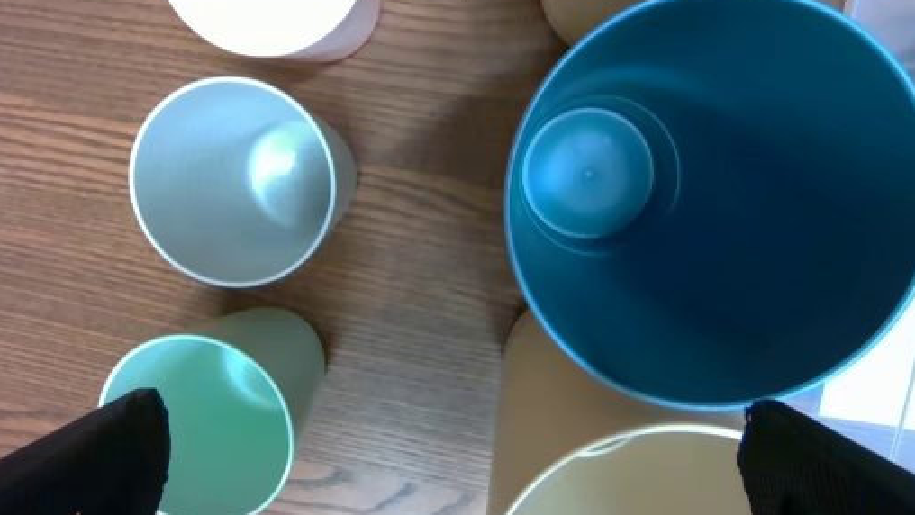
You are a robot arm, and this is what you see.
Suppose the right side of the image were blacked out. Would the mint cup at (235,373) be hidden?
A. yes
B. no
B. no
If a person has spotted the big blue cup at (723,186), is looking leftward in the picture the right advice for finding the mint cup at (235,373)?
A. no
B. yes
B. yes
To close the horizontal gap between the big blue cup at (723,186) and the gripper by moving only the big blue cup at (723,186), should it be shifted right or left?
A. left
B. right
A. left
